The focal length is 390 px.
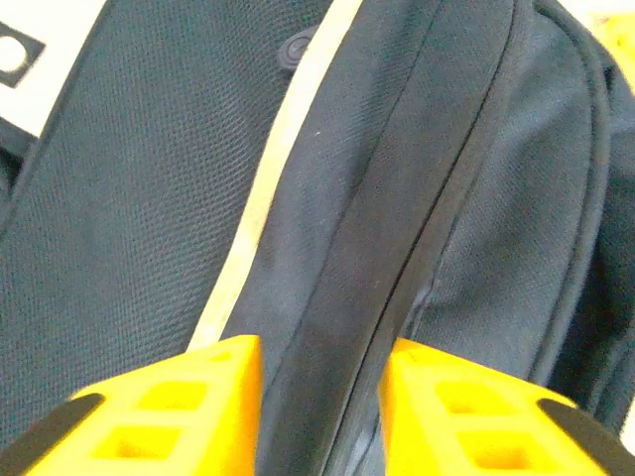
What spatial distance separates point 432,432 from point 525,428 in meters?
0.014

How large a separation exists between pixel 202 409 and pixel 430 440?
0.113 feet

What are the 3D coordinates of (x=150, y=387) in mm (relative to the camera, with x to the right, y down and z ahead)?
(-30, 27, 69)

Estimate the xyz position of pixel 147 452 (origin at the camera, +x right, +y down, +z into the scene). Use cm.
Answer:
(-2.7, 3.4, 6.1)

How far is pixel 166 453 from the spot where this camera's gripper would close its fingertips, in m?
0.045

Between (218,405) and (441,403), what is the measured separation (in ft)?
0.119

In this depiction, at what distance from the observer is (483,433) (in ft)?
0.186

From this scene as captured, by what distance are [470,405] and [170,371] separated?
57 mm

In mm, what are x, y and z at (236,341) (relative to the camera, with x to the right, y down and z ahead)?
(-18, 23, 86)

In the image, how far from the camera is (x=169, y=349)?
0.398ft

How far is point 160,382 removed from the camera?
7.0cm

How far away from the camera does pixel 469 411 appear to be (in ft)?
0.231

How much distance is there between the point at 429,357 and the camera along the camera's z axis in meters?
0.079

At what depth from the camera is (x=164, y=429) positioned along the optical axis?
58 millimetres

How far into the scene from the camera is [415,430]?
2.39 inches

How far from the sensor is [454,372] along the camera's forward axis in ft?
0.237

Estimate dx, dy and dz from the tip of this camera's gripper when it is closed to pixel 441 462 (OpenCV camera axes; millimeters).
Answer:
(15, -1, -47)

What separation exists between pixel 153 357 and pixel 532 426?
103mm

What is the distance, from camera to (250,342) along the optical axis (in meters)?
0.087

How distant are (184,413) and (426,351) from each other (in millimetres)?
49
